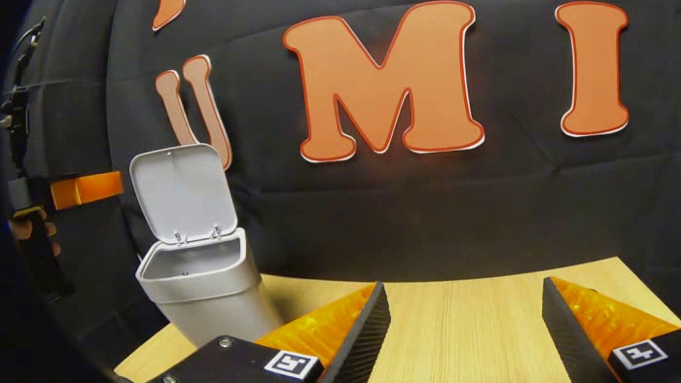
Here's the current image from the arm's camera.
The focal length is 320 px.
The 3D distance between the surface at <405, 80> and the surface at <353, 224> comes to 36.6 cm.
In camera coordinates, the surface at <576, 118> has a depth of 45.5 cm.
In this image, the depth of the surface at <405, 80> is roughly 54.4 cm.
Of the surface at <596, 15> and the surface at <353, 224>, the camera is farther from the surface at <353, 224>.
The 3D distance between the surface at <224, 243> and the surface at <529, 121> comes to 64.2 cm.
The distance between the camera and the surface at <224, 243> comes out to 57.5 cm.
